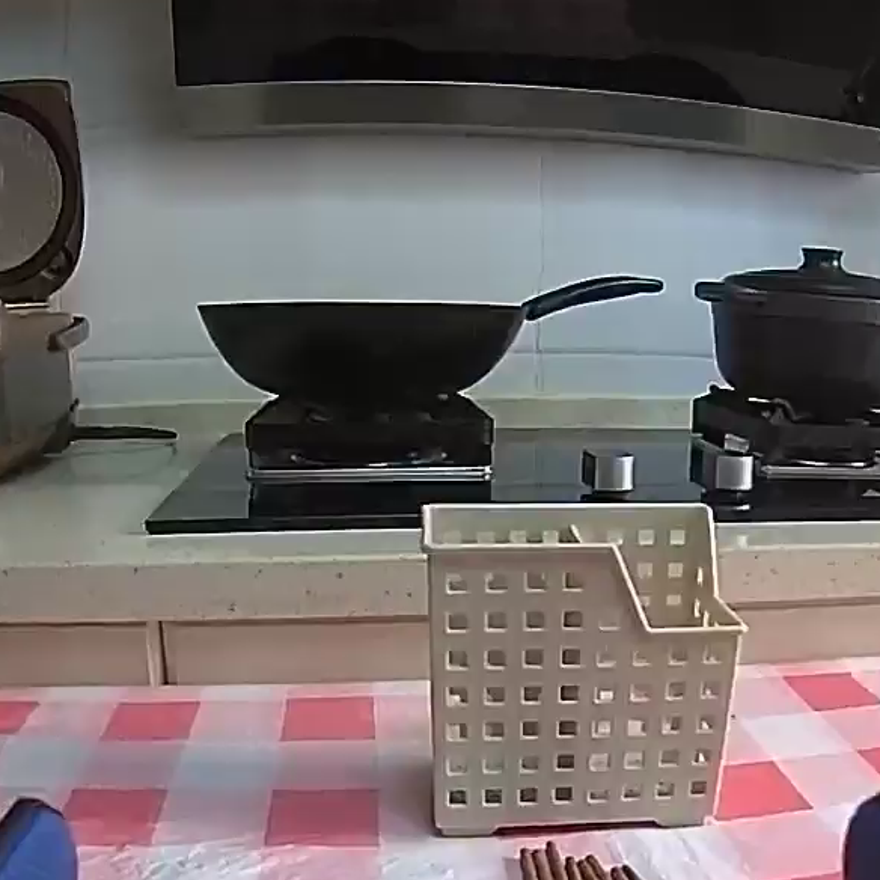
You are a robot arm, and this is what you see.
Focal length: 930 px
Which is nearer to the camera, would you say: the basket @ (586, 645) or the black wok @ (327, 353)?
the basket
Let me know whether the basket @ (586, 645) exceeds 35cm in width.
no
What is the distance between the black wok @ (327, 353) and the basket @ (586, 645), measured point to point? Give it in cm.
approx. 43.9cm
